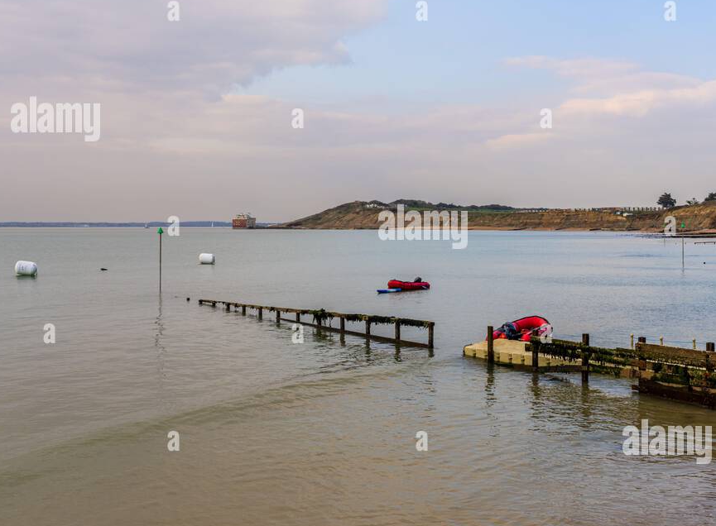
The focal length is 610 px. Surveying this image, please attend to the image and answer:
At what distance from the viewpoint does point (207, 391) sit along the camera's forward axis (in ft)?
95.2

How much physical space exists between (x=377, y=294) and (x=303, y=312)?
2916cm

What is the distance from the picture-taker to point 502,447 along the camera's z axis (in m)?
19.3

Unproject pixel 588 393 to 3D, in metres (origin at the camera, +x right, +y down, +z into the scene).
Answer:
(10.21, 5.79, 26.14)

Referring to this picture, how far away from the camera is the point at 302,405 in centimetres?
2596

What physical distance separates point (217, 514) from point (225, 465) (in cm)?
369

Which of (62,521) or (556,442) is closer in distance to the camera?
(62,521)

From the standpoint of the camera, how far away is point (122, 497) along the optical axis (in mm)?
16946

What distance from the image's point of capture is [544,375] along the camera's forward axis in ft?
97.7

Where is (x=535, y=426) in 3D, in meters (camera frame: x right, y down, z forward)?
(6.43, 5.92, 21.54)

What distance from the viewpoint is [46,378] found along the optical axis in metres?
31.9

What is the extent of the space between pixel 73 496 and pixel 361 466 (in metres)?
7.71

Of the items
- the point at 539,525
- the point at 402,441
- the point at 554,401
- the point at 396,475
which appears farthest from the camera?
the point at 554,401

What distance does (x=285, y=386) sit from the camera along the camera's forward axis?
29.5 metres

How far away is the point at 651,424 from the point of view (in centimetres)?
2098

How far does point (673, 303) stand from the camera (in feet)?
194

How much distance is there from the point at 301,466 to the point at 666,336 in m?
31.5

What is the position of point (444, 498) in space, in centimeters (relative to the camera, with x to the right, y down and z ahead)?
(223, 602, 1544)

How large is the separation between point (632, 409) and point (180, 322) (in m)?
38.1

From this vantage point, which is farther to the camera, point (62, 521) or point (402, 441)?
point (402, 441)

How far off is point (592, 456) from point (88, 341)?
35605 mm

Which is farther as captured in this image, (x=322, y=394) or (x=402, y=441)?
(x=322, y=394)

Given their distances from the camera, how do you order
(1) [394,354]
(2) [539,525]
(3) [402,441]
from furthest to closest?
(1) [394,354] > (3) [402,441] > (2) [539,525]
